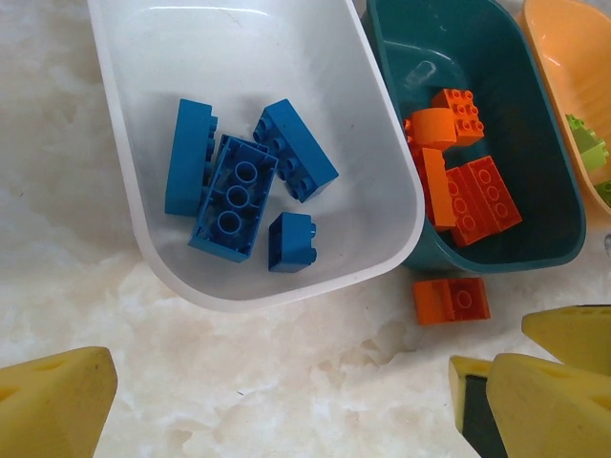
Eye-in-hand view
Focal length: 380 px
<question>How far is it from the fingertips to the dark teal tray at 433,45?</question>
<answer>14.4 in</answer>
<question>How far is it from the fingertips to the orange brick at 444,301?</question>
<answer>8.2 in</answer>
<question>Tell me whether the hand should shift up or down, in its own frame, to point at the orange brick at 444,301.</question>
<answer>down</answer>
